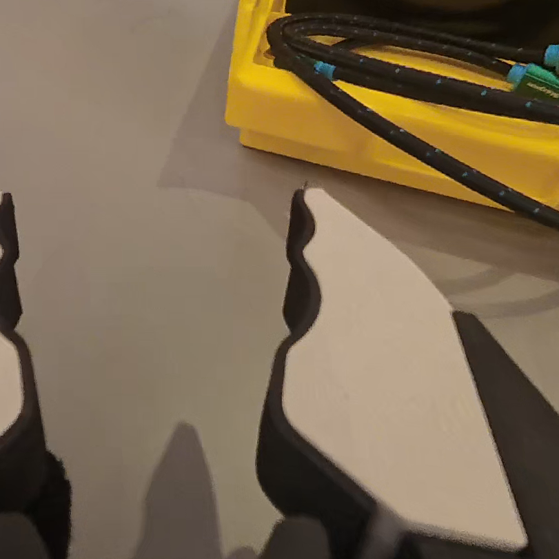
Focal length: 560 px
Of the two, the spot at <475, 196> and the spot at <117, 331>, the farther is the spot at <475, 196>.
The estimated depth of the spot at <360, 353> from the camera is 0.09 metres.
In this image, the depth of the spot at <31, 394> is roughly 0.07 metres.
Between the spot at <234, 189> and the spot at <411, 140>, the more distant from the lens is the spot at <234, 189>.
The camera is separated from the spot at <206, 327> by 0.21 metres.
